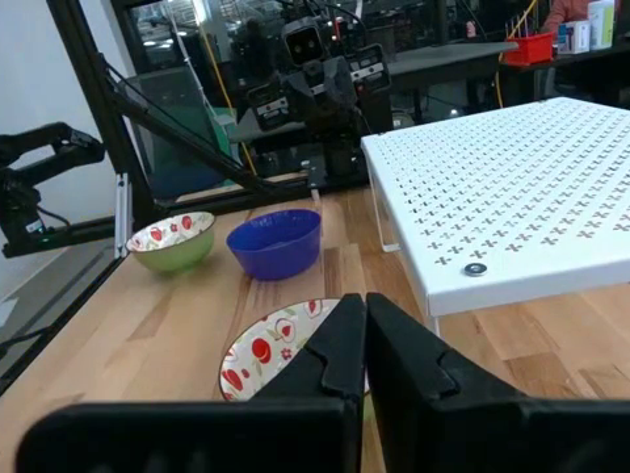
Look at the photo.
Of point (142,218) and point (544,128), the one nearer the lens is point (544,128).
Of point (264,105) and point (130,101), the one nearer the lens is point (264,105).
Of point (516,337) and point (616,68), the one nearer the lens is point (516,337).
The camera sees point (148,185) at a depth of 767 millimeters.
